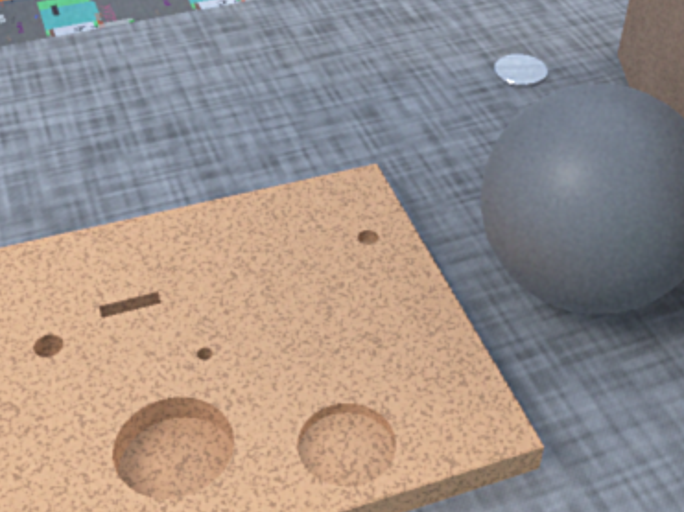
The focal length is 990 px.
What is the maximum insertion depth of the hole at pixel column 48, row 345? Around 6 mm.
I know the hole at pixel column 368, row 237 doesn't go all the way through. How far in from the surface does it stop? Around 4 mm.
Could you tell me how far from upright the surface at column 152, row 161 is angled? Around 90°.
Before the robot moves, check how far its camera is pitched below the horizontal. Around 45°.
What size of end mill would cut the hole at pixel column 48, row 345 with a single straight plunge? Around 8 mm.
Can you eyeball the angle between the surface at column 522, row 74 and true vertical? Around 88°.
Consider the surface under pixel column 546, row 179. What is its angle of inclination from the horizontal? Around 50°.
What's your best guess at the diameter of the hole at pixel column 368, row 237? Around 7 mm.
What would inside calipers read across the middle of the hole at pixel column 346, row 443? Around 25 mm.
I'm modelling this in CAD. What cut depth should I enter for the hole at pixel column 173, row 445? Around 9 mm.
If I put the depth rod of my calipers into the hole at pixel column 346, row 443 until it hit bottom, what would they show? Around 4 mm.
